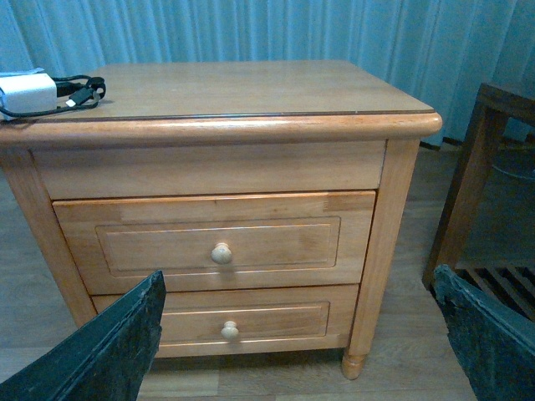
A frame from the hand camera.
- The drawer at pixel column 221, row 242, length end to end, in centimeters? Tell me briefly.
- End to end, the drawer at pixel column 221, row 242 spans about 37 centimeters.
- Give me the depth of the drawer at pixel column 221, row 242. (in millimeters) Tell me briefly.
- Looking through the camera, the drawer at pixel column 221, row 242 is about 411 millimeters away.
